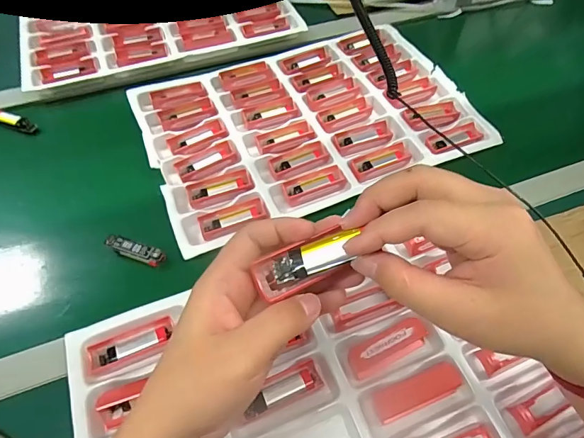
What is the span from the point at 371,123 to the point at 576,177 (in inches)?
11.97

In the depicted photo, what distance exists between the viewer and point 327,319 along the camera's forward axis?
429 millimetres

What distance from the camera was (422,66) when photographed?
662 millimetres

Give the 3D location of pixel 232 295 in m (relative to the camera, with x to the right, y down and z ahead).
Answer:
(-0.035, 0.046, 0.248)

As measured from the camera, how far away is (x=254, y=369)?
224 millimetres

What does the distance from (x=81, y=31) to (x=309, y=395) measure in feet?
2.332

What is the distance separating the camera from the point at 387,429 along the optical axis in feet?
1.218

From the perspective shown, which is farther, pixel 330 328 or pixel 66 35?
pixel 66 35

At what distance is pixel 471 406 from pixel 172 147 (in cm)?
46.9

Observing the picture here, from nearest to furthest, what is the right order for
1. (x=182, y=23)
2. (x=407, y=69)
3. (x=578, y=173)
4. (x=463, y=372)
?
(x=463, y=372) → (x=578, y=173) → (x=407, y=69) → (x=182, y=23)

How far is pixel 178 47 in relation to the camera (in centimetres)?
70.7

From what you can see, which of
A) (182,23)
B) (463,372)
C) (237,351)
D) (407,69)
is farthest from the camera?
(182,23)

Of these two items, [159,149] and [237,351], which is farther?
[159,149]

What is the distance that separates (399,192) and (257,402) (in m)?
0.248

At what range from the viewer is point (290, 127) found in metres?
0.590

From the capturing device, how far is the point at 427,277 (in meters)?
0.214

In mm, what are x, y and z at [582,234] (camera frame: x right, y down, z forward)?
(350, 19, 478)

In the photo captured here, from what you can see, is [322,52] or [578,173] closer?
[578,173]

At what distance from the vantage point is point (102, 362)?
40.1 cm

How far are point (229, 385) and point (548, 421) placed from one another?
29.8cm

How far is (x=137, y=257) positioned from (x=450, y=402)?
14.29 inches

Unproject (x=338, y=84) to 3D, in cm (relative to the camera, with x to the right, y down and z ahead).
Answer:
(7.4, -21.2, 64.6)

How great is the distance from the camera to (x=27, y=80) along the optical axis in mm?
657
